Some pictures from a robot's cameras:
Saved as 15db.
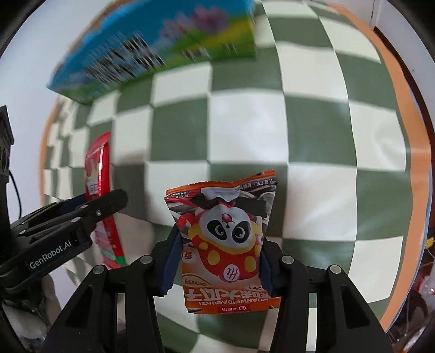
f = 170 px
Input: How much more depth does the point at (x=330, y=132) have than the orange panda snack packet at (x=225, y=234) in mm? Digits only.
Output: 35
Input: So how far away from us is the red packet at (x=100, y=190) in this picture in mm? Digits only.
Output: 144
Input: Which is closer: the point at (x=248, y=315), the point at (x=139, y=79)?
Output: point at (x=248, y=315)
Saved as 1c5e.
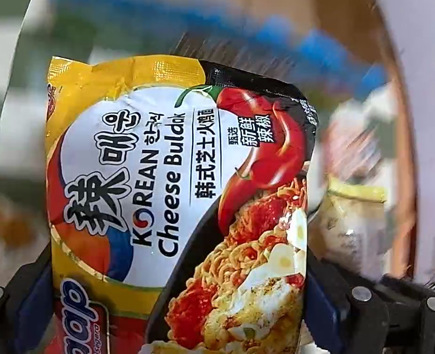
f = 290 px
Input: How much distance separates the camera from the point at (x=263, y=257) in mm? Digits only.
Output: 91
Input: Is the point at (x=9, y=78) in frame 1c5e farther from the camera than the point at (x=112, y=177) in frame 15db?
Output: yes
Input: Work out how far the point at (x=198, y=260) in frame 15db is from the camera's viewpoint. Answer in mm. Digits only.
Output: 96
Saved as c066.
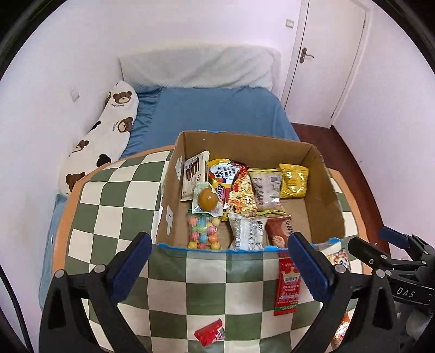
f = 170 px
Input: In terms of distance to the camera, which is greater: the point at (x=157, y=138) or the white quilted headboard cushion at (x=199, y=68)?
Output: white quilted headboard cushion at (x=199, y=68)
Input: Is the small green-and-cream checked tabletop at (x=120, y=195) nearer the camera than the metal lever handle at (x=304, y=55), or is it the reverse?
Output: small green-and-cream checked tabletop
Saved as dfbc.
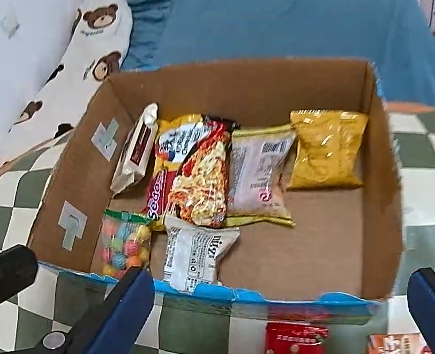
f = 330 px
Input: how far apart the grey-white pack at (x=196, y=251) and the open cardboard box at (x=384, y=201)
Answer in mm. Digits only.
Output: 181
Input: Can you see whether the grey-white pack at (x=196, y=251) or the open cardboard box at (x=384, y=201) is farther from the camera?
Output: grey-white pack
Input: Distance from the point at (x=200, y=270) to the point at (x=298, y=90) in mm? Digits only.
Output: 223
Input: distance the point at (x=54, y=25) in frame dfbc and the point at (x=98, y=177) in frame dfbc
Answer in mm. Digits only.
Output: 1246
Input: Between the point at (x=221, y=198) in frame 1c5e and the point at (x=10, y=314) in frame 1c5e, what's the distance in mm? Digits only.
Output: 74
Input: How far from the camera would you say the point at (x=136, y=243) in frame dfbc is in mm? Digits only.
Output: 343
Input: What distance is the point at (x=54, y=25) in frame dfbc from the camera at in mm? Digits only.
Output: 1263
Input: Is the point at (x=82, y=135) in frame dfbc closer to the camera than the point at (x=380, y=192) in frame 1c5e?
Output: no
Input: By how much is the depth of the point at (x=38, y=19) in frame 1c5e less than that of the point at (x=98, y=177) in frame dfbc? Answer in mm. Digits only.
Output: 131
